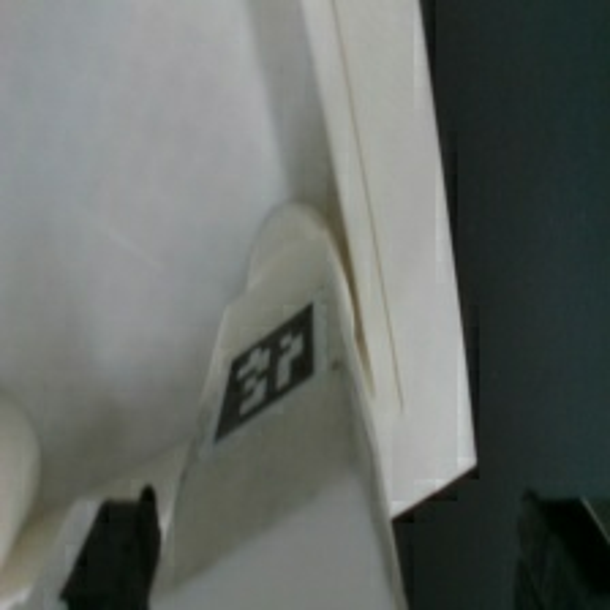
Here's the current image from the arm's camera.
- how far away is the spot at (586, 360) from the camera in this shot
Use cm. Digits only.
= 16.9
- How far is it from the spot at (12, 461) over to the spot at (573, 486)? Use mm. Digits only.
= 216
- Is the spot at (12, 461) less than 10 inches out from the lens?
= yes
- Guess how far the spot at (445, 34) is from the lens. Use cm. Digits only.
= 14.1
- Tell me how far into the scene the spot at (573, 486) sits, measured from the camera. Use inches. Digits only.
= 7.1
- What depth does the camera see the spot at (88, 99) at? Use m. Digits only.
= 0.134
